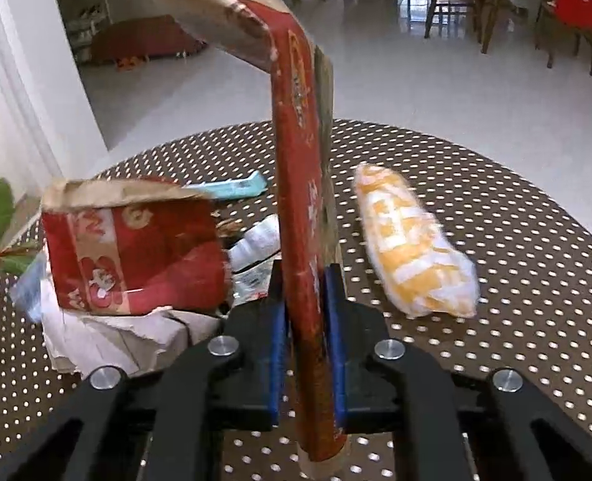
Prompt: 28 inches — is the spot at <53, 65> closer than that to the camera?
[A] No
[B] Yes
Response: [A] No

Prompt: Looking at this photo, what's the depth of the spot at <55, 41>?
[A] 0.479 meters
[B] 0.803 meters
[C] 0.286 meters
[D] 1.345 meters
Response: [D] 1.345 meters

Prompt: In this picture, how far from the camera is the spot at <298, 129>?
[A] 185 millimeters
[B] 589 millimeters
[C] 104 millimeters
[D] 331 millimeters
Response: [C] 104 millimeters

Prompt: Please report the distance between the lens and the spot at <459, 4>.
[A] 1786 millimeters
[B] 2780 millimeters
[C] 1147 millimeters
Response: [B] 2780 millimeters

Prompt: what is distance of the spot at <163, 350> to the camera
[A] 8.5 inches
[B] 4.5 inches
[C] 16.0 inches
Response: [A] 8.5 inches

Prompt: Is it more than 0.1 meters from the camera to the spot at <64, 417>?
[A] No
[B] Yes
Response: [A] No

